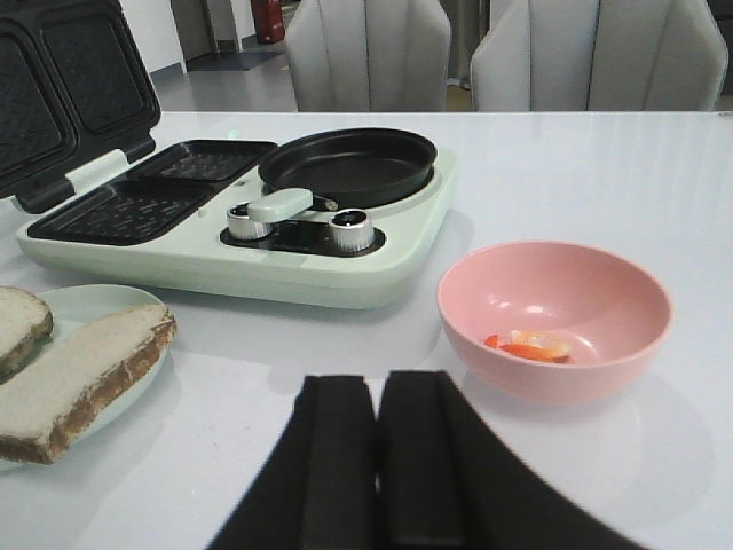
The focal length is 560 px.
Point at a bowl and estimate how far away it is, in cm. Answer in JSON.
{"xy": [581, 295], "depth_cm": 38.2}
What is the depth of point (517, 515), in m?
0.070
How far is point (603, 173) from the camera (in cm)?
62.8
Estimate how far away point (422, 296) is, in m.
0.452
